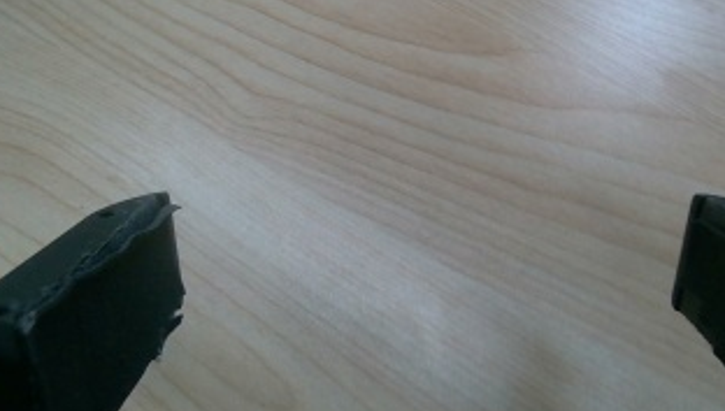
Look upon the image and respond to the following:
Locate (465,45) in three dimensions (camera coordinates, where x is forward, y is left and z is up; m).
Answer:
(0.164, -0.034, 0.053)

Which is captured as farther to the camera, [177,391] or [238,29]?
[238,29]

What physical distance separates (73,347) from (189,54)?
11.5cm

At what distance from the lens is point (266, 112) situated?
148 mm

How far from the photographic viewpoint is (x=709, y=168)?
0.15m

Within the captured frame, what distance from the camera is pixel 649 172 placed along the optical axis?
0.14m

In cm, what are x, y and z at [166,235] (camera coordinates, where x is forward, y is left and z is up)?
(8.4, 3.2, -0.5)

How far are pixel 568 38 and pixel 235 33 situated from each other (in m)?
0.11

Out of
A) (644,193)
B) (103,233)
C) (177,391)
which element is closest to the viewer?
(103,233)

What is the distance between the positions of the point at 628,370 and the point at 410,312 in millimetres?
53

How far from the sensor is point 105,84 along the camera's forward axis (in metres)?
0.15

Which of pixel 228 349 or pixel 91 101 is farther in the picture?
pixel 91 101

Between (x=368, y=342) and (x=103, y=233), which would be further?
(x=368, y=342)

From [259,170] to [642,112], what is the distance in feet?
0.39

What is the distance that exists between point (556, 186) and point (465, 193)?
27mm

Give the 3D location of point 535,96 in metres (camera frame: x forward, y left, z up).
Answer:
(0.155, -0.055, 0.034)

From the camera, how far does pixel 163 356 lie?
4.56 inches

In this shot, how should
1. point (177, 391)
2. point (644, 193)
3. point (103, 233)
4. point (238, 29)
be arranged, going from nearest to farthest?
point (103, 233) < point (177, 391) < point (644, 193) < point (238, 29)

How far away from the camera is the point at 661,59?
0.17 metres

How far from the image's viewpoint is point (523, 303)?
0.410 feet

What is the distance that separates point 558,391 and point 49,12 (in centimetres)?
18.5

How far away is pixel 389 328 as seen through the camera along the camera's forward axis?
0.12 metres

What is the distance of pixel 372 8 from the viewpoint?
170mm
